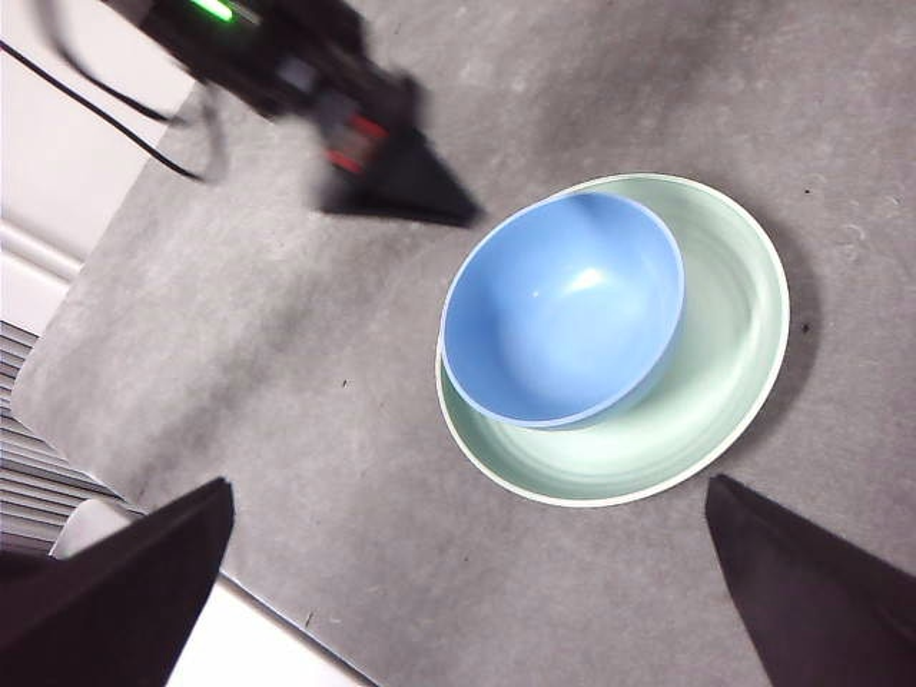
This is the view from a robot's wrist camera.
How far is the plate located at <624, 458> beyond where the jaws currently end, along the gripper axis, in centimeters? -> About 18.7 centimeters, forward only.
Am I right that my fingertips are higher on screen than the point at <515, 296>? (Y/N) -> N.
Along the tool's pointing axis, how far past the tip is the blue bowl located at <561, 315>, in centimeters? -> That'd be 26.7 centimeters.
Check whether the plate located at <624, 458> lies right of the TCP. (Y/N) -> Y.
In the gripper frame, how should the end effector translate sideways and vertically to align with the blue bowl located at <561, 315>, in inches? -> Aligning the claw with the blue bowl located at <561, 315> in the gripper frame takes 2.2 inches right and 2.2 inches down.
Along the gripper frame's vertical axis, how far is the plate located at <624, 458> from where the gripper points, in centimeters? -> The TCP, moving up or down in the gripper frame to center on the plate located at <624, 458>, needs to go 10.6 centimeters down.
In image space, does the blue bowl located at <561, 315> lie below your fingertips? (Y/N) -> N.
